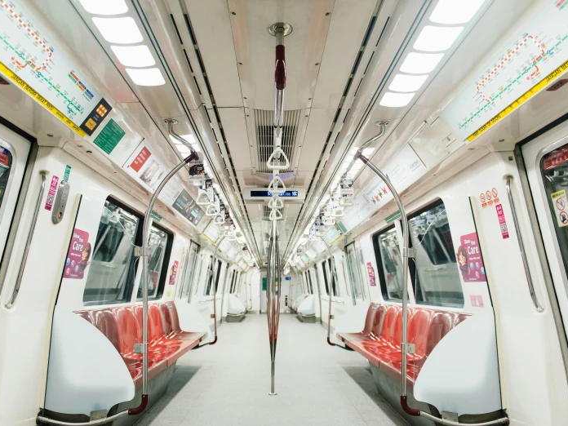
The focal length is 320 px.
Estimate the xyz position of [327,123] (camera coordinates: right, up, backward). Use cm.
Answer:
(43, 89, -321)

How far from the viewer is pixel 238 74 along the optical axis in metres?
2.45

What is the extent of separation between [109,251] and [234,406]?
2.55 m

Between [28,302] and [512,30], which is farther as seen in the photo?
[28,302]

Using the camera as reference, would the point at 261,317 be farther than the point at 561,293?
Yes

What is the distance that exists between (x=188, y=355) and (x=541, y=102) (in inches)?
260

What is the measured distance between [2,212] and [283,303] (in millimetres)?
20160

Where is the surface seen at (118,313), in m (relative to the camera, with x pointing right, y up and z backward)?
(-1.96, -1.20, -3.76)

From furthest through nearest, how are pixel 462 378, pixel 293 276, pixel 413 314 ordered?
pixel 293 276, pixel 413 314, pixel 462 378

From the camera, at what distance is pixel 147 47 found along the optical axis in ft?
6.68

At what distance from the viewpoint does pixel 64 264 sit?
2.60 m

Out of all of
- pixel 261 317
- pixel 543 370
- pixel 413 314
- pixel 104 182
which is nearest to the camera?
pixel 543 370

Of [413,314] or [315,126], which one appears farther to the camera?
[413,314]

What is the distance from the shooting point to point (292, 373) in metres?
5.05

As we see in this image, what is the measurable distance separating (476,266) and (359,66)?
2.03 meters

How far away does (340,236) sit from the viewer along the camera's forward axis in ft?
24.0

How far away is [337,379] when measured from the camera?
475cm

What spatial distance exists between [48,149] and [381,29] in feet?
8.27

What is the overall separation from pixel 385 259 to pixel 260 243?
7000 millimetres

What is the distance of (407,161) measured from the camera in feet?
11.4

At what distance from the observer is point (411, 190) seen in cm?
388

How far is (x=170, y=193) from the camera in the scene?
14.5 ft

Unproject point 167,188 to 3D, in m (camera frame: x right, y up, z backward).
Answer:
(-1.57, 0.33, -4.30)
